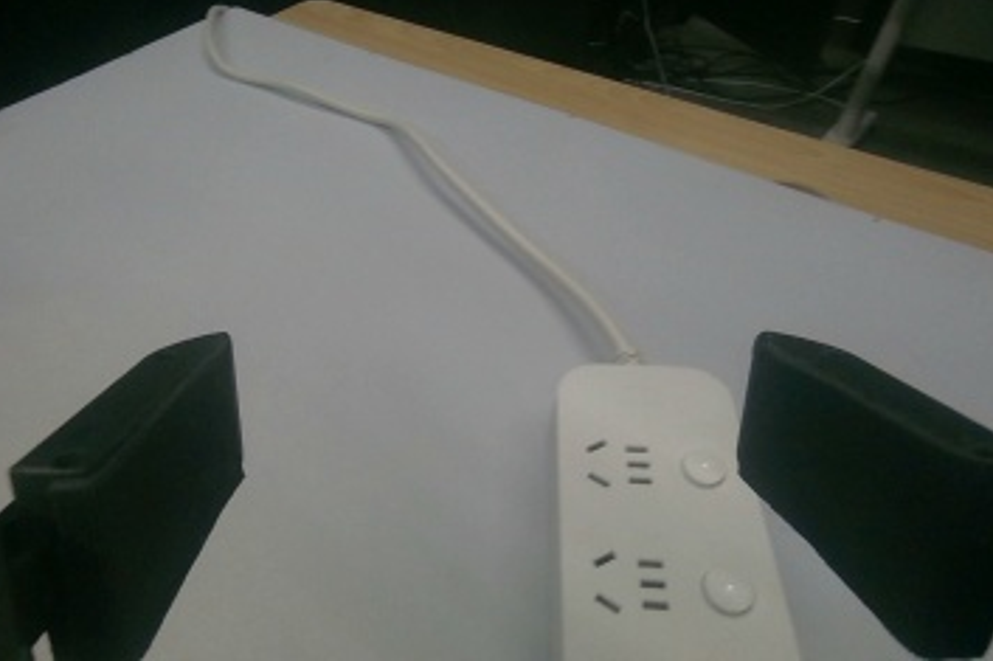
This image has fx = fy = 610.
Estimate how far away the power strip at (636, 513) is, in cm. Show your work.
Real size ≈ 6.6 cm
Edge pixels: (561, 515), (761, 512)
Apparent size = √((761 - 561)² + (515 - 512)²) = 200 px
Distance from the camera = focal length × real size / apparent size = 610 × 6.6 / 200 = 20.1 cm
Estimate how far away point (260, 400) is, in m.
0.285
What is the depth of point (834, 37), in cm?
166.1
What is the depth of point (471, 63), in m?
0.514
